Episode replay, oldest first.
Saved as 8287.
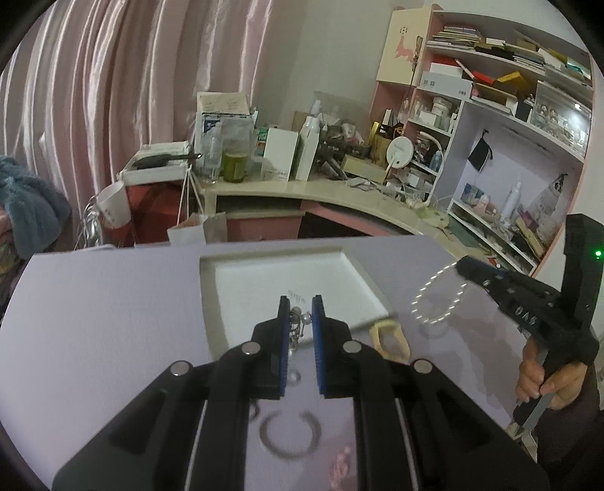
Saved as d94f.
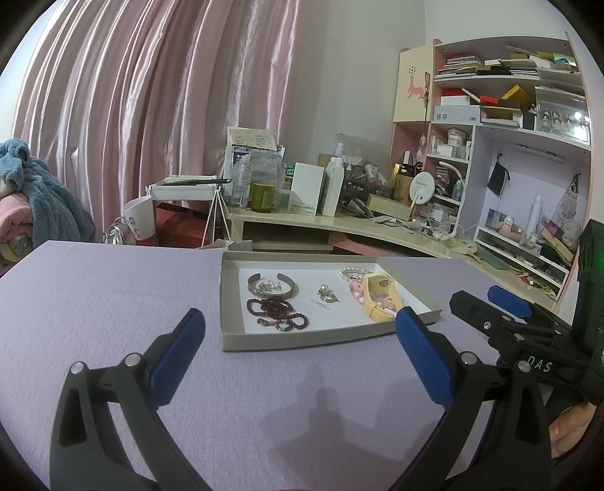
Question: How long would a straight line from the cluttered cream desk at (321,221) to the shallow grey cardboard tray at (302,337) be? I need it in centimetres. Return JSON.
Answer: {"answer_cm": 64.6}

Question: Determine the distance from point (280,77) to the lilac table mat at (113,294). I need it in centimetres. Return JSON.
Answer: {"answer_cm": 106.2}

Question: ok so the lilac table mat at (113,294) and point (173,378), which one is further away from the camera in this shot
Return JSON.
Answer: {"answer": "lilac table mat at (113,294)"}

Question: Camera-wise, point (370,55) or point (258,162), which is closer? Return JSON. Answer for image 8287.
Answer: {"answer": "point (258,162)"}

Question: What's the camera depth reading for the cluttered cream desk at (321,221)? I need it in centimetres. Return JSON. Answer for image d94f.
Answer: {"answer_cm": 83.6}

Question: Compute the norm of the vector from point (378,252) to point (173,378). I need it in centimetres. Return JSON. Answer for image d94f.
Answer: {"answer_cm": 81.2}

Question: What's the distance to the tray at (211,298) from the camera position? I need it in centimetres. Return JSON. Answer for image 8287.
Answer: {"answer_cm": 33.9}

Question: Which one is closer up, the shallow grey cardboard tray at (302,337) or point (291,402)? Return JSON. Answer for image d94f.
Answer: {"answer": "point (291,402)"}

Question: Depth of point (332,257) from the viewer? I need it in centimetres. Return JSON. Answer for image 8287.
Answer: {"answer_cm": 49.0}

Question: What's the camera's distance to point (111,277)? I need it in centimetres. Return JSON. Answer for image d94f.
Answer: {"answer_cm": 26.3}

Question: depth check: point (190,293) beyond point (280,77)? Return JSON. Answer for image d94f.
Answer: {"answer": false}

